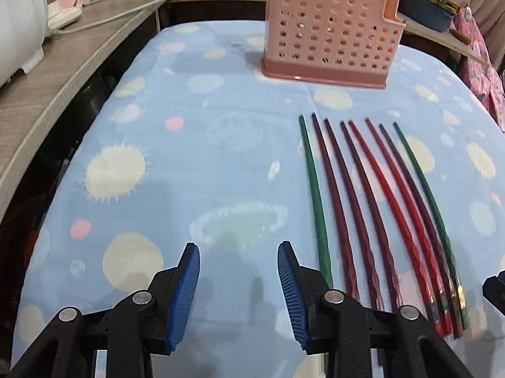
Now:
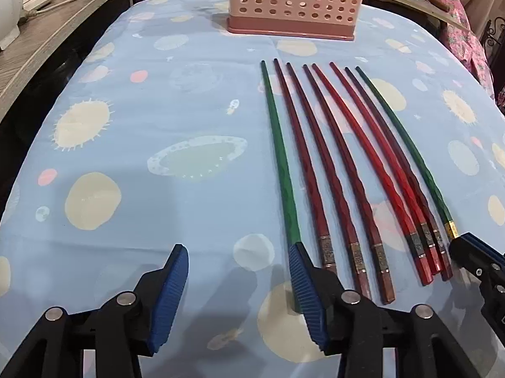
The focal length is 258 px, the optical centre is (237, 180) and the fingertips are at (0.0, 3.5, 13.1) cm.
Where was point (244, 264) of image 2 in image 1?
[283, 334]
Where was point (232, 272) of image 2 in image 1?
[272, 341]
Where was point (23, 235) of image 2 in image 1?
[57, 288]
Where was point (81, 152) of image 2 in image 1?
[116, 206]
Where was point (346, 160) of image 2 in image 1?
[379, 232]
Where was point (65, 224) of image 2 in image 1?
[104, 284]
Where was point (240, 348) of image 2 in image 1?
out of view
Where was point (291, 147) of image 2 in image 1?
[329, 217]
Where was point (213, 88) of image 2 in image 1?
[253, 146]
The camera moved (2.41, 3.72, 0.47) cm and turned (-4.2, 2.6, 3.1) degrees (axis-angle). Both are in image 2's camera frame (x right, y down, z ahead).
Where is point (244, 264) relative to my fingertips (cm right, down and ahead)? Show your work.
Match in image 1: (283, 334)
Lens distortion: too large to triangulate
Depth by eye ≈ 14.6 cm
Right of the camera = (x − centre x) × depth ÷ focal length = (244 − 237) × 14.6 ÷ 258 = 0.4 cm
Down from the camera = (y − centre y) × depth ÷ focal length = (264 − 180) × 14.6 ÷ 258 = 4.8 cm
Offset = (right, down, depth) − fingertips = (0.4, 4.8, 14.6) − (0.0, 3.5, 13.1) = (0.4, 1.3, 1.5) cm
Between the fingers? no
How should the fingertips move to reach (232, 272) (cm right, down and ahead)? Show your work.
Match in image 1: (272, 341)
Lens distortion: too large to triangulate
Depth by eye ≈ 14.4 cm
Right of the camera ≈ -0.3 cm
Down from the camera ≈ 5.4 cm
Offset = (right, down, depth) − fingertips = (-0.3, 5.4, 14.4) − (0.0, 3.5, 13.1) = (-0.3, 1.9, 1.3) cm
Between the fingers? no
